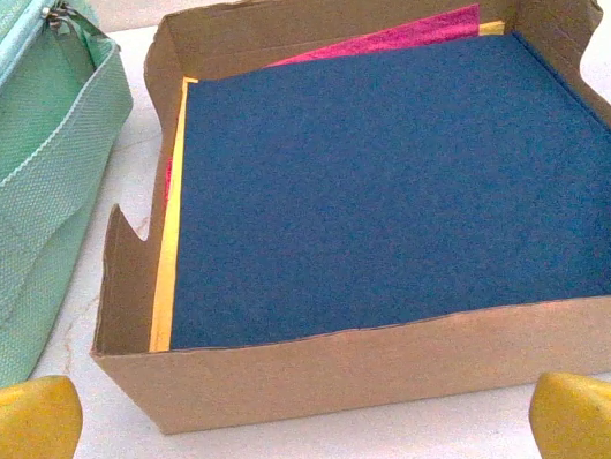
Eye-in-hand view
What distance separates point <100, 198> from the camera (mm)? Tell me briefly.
Measured from the camera, point <100, 198> is 236mm away.
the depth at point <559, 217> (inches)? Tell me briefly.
Point <559, 217> has a depth from the camera of 7.2in.
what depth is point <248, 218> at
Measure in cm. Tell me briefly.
The distance from the camera to point <248, 218> is 19.8cm.
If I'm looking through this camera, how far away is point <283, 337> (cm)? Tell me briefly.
In camera coordinates, point <283, 337> has a depth of 16.3cm.
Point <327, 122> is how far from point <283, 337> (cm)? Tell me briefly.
The distance from point <283, 337> to point <327, 122> is 12.0cm.
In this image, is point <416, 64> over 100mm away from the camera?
yes
